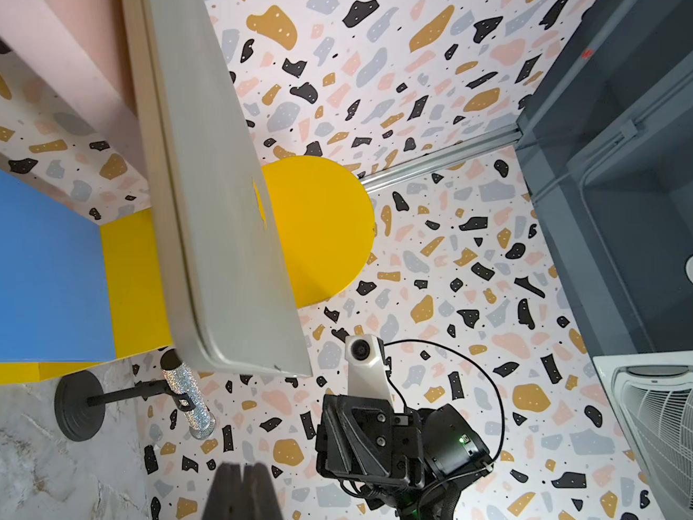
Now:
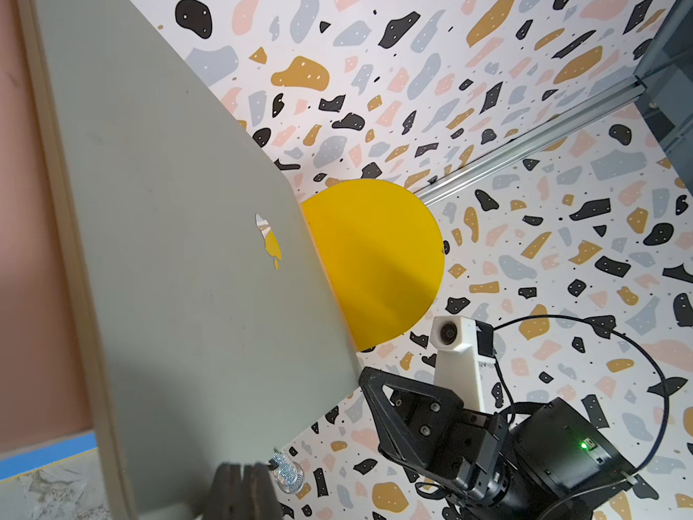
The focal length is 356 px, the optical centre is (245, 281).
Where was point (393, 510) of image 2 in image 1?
[290, 463]
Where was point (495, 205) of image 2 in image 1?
[406, 207]
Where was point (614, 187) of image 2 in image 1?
[491, 208]
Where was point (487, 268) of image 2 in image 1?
[393, 260]
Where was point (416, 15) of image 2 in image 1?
[376, 4]
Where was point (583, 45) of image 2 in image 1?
[488, 82]
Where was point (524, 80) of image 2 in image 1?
[443, 99]
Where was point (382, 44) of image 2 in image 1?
[346, 21]
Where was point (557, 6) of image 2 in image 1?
[476, 39]
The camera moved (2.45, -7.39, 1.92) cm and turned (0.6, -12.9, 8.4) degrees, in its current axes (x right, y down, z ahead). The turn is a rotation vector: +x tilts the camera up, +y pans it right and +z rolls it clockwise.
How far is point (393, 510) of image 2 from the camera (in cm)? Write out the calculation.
In image 1: (290, 463)
Lens distortion: small, but non-square pixels can throw off triangulation
Depth: about 68.7 cm
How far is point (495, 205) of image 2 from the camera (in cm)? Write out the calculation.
In image 1: (406, 207)
Lens distortion: small
With the camera's turn undone = (406, 207) rotated by (-0.6, 12.9, -8.4) degrees = (500, 169)
Parallax in y = 169 - 205 = -36 px
Pixels from centre = 169 - 281 = -112 px
Depth = (focal length * move down - pixels from centre * move ahead) / parallax = (356 * (-7.39) - (-112) * 1.92) / (-36) = (-2630.84 - (-215.04)) / (-36) = -2415.8 / (-36) = 67.1 cm
